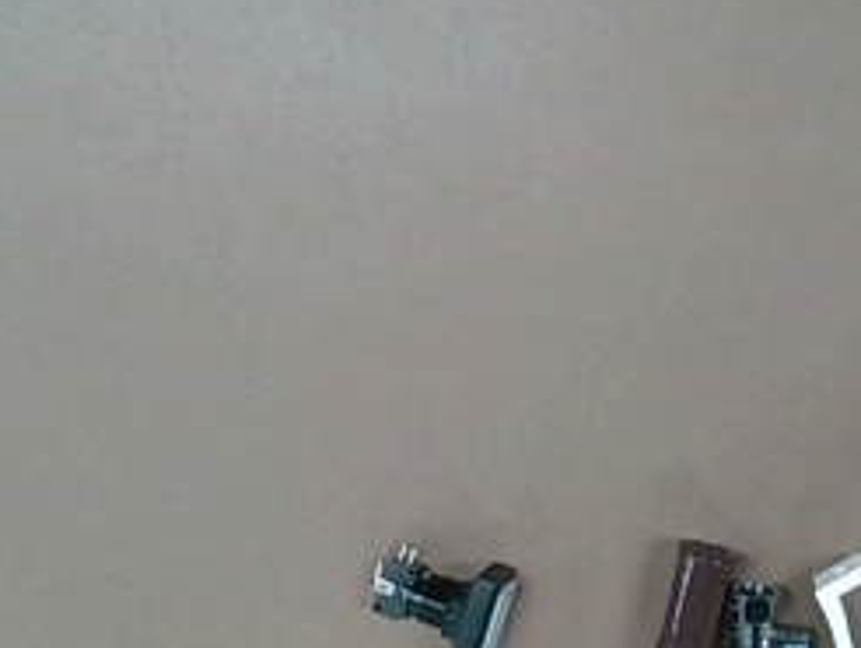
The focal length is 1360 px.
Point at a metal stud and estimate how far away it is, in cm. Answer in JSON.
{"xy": [453, 600], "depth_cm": 64.5}
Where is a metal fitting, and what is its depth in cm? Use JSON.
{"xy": [757, 646], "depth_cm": 64.1}
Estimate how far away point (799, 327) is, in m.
0.64
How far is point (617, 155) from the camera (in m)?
0.63
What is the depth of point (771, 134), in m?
0.63
